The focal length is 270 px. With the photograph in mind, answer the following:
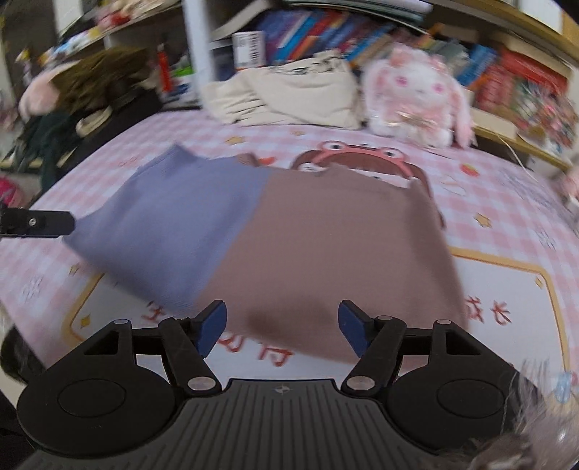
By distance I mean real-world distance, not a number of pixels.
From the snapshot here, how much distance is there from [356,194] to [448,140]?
0.27m

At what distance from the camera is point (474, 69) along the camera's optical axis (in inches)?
14.55

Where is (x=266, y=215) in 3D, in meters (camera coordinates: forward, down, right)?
(0.271, -0.026, -0.015)

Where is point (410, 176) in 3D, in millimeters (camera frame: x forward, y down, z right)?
(341, -91, 182)

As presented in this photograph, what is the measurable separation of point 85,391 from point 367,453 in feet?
0.20

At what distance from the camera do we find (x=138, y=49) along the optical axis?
1.756 feet

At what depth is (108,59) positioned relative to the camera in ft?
1.56

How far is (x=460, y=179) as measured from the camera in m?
0.34

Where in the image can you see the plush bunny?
[416,90]

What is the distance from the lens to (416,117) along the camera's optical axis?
1.242 ft

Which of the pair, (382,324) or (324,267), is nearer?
(382,324)

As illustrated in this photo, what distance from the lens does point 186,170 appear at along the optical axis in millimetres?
340

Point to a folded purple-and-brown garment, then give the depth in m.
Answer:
[275,231], 0.257 m

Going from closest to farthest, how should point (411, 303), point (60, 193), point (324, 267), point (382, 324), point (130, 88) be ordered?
point (382, 324)
point (411, 303)
point (324, 267)
point (60, 193)
point (130, 88)

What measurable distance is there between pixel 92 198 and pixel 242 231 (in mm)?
285

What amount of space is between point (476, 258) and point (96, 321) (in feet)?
1.27

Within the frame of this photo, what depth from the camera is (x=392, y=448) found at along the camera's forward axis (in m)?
0.04

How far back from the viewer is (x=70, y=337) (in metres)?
0.19

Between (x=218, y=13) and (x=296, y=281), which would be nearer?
(x=296, y=281)
